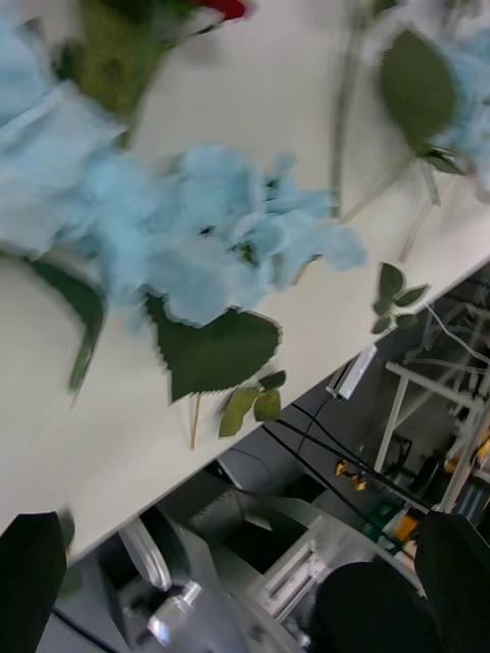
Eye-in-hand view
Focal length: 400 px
1. what depth is the spot at pixel (188, 51) at
In cm, please. Answer in a sentence.
The camera's distance to the spot at pixel (188, 51) comes out to 25.3 centimeters.
2. The spot at pixel (316, 135) vs the spot at pixel (47, 568): how much deeper into the scene is the first? In cm, please. Answer in a sentence.
The distance from the camera to the spot at pixel (316, 135) minus the distance to the spot at pixel (47, 568) comes out to 27.3 centimeters.
3. How much farther into the scene does the spot at pixel (213, 120) lie than the spot at pixel (224, 368)? In cm, please. Answer in a sentence.
Relative to the spot at pixel (224, 368), the spot at pixel (213, 120) is further back by 7.4 centimeters.
4. Estimate how far from the lens the spot at pixel (41, 260) is. In cm, please. Answer in a sentence.
The camera is separated from the spot at pixel (41, 260) by 23.7 centimeters.
5. Find the distance between the spot at pixel (102, 427) and the camera. In cm, please. Answer in a sentence.
The range from the camera to the spot at pixel (102, 427) is 31.9 centimeters.
